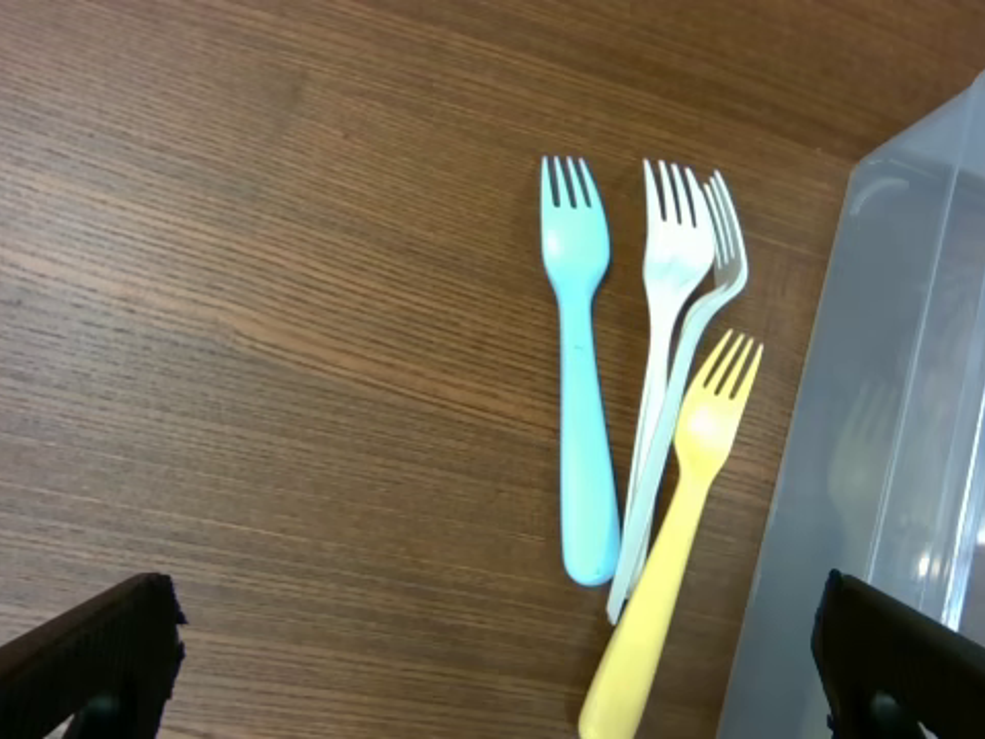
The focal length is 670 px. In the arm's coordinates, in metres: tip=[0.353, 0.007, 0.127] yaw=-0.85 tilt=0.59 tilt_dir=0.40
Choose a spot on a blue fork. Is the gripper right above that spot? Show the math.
Blue fork: at (573, 224)
Spot straight below the gripper: (413, 506)
Gap right in the picture ≈ 0.054 m
Gap up in the picture ≈ 0.101 m
Picture right, in the arm's axes = (cos(yaw), sin(yaw)) = (cos(-0.85), sin(-0.85)) = (0.660, -0.751)
Picture up, in the arm's axes = (-sin(yaw), cos(yaw)) = (0.751, 0.660)
Move = gap right × picture right + gap up × picture up = 0.054 × (0.660, -0.751) + 0.101 × (0.751, 0.660) = (0.111, 0.026) m
Goal = tip + move = (0.353, 0.007) + (0.111, 0.026) = (0.464, 0.033) m
Length of the move = √(0.111² + 0.026²) = 0.114 m
Lined up (within 0.02 m)? 0.114 ≥ 0.02, so no
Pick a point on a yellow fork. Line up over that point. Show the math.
Yellow fork: at (719, 386)
Spot straight below the gripper: (413, 506)
Gap right in the picture ≈ 0.116 m
Gap up in the picture ≈ 0.044 m
Picture right, in the arm's axes = (cos(yaw), sin(yaw)) = (cos(-0.85), sin(-0.85)) = (0.660, -0.751)
Picture up, in the arm's axes = (-sin(yaw), cos(yaw)) = (0.751, 0.660)
Move = gap right × picture right + gap up × picture up = 0.116 × (0.660, -0.751) + 0.044 × (0.751, 0.660) = (0.110, -0.058) m
Goal = tip + move = (0.353, 0.007) + (0.110, -0.058) = (0.463, -0.051) m
Length of the move = √(0.110² + (-0.058)²) = 0.124 m
Lined up before moving (within 0.02 m)? 0.124 ≥ 0.02, so no
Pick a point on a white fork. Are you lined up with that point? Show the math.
White fork: at (719, 208)
Spot straight below the gripper: (413, 506)
Gap right in the picture ≈ 0.112 m
Gap up in the picture ≈ 0.112 m
Picture right, in the arm's axes = (cos(yaw), sin(yaw)) = (cos(-0.85), sin(-0.85)) = (0.660, -0.751)
Picture up, in the arm's axes = (-sin(yaw), cos(yaw)) = (0.751, 0.660)
Move = gap right × picture right + gap up × picture up = 0.112 × (0.660, -0.751) + 0.112 × (0.751, 0.660) = (0.158, -0.010) m
Goal = tip + move = (0.353, 0.007) + (0.158, -0.010) = (0.511, -0.003) m
Length of the move = √(0.158² + (-0.010)²) = 0.158 m
Lined up (within 0.02 m)? 0.158 ≥ 0.02, so no
